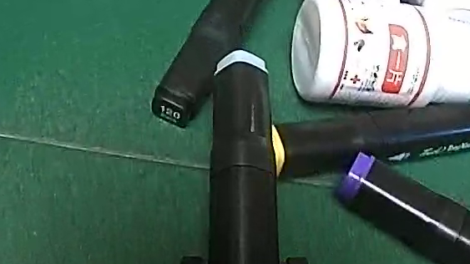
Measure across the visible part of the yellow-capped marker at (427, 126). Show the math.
True size ≈ 1.6 cm
Opposite edges: (424, 106), (432, 156)
Size in pixels = √((432 − 424)² + (156 − 106)²) = 51 px
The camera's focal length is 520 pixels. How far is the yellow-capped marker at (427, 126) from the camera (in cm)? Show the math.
Distance = focal length × true size ÷ size in pixels = 520 × 1.6 ÷ 51 = 16.3 cm
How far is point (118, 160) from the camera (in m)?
0.145
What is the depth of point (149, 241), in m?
0.133
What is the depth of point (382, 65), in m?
0.150
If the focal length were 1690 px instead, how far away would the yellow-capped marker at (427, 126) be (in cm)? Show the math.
Distance = focal length × true size ÷ size in pixels = 1690 × 1.6 ÷ 51 = 53.0 cm
